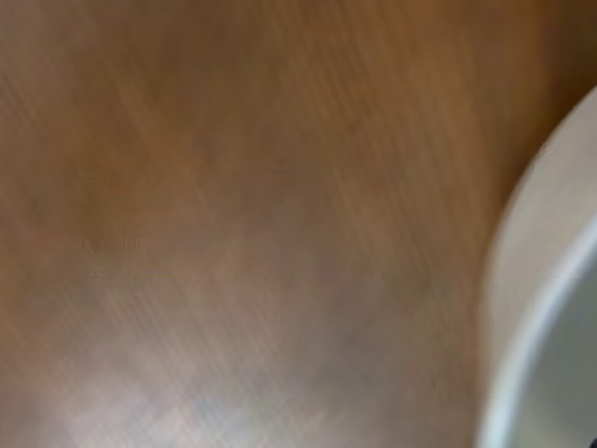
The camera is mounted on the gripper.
The range from the camera to the spot at (571,390) is 0.117 m.
Along the camera's viewing axis, the spot at (136,231) is 0.110 m out.
Along the camera's viewing axis, the spot at (44,292) is 0.116 m out.
The picture puts the spot at (55,233) at a depth of 0.111 m.
The segment joining the spot at (242,218) and the spot at (44,292) has a length of 0.042 m.
A string stretched from the spot at (571,390) to the spot at (116,267) would measure 0.090 m.
The spot at (242,218) appears at a camera distance of 0.108 m.
By my estimate, the spot at (127,233) is 0.111 m from the camera.
